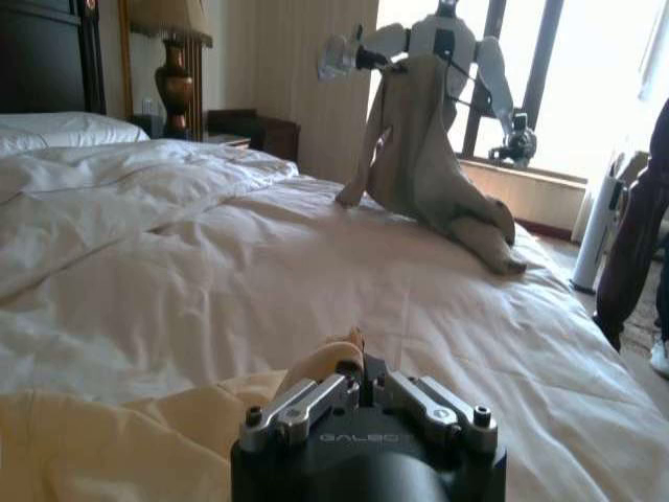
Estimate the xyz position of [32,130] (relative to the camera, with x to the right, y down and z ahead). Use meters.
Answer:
(-1.058, -0.331, 1.169)

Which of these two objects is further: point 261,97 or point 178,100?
point 261,97

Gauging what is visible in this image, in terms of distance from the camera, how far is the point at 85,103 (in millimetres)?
1691

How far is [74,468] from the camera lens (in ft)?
0.925

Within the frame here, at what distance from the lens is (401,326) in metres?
0.611

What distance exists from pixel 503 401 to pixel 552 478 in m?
0.105

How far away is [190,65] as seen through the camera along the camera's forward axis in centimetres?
235.1

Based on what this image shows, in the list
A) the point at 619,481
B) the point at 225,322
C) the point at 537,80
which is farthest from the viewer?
the point at 537,80

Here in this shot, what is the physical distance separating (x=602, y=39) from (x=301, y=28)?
3.220 metres

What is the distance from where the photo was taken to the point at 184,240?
778 mm

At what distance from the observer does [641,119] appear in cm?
347.1

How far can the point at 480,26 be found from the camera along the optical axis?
3.786 m

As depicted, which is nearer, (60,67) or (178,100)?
(60,67)

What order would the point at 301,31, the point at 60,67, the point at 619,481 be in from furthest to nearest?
the point at 301,31 > the point at 60,67 > the point at 619,481

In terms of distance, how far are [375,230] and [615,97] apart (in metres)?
4.069

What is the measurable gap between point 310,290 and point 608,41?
4.521m

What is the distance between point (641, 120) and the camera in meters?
3.471

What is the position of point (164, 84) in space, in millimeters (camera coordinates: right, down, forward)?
(-1009, -756, 1962)

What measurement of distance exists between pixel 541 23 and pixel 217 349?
454.4 cm

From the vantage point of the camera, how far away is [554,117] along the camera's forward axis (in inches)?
152.18

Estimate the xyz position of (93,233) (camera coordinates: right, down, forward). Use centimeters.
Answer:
(-50.4, -3.7, 69.4)

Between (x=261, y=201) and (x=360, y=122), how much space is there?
2.309m

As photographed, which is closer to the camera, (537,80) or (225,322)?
(225,322)
